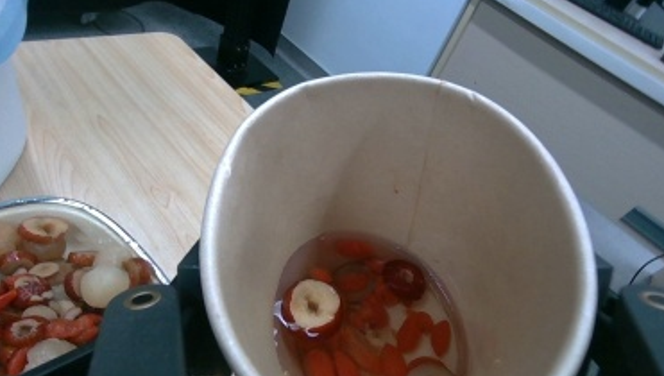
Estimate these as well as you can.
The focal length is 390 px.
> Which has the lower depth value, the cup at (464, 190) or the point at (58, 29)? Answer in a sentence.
The closer one is the cup at (464, 190).
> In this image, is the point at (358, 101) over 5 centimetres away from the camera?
Yes
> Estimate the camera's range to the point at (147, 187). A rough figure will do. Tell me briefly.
41 centimetres from the camera.
